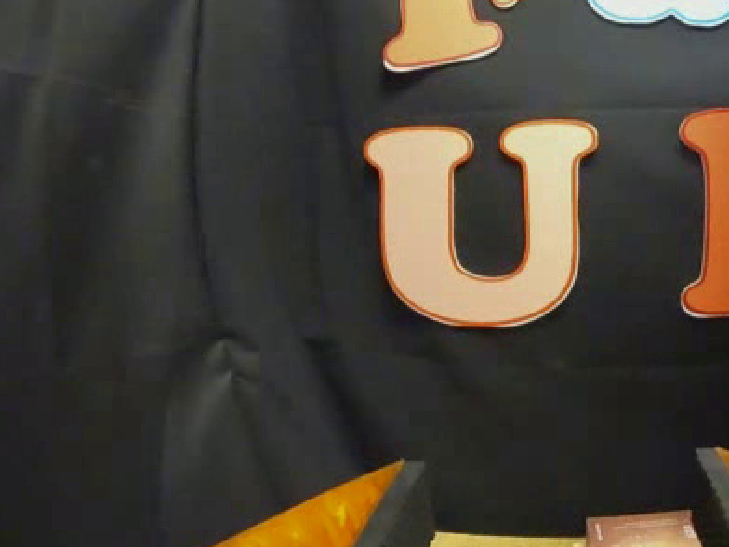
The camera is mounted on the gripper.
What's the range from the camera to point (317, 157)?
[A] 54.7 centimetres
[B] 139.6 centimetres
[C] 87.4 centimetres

C

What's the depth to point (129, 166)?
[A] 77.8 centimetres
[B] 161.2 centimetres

A

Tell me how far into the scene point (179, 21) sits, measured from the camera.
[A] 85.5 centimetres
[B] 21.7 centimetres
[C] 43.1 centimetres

A

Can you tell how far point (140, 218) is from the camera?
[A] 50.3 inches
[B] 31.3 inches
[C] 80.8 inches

B

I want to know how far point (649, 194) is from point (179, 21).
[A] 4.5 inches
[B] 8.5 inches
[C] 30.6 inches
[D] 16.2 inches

C

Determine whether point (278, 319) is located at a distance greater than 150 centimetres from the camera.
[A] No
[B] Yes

A

